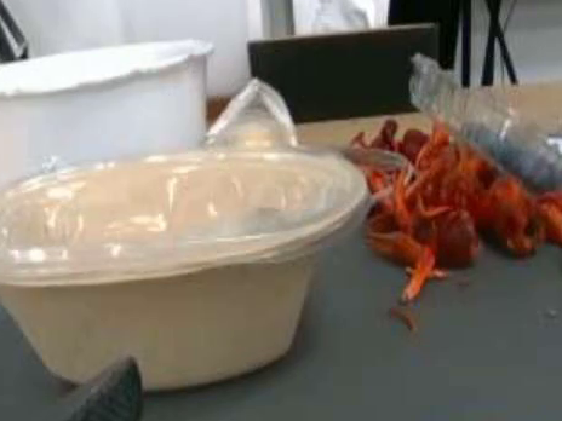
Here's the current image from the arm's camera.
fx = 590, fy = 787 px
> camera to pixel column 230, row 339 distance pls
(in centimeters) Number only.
27.6
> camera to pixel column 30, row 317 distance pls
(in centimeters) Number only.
27.6
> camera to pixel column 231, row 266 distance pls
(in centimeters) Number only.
25.2
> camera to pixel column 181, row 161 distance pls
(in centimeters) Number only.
37.7
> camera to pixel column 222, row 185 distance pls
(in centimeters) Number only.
36.7
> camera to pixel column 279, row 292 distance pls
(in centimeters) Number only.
27.2
